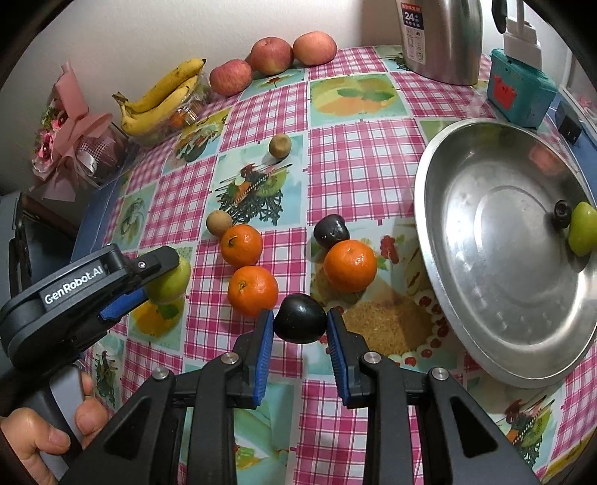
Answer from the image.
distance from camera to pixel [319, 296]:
0.173 metres
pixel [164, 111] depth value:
0.297 metres
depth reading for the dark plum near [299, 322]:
0.111 metres
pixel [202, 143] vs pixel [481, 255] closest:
pixel [481, 255]
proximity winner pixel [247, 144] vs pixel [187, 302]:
pixel [187, 302]
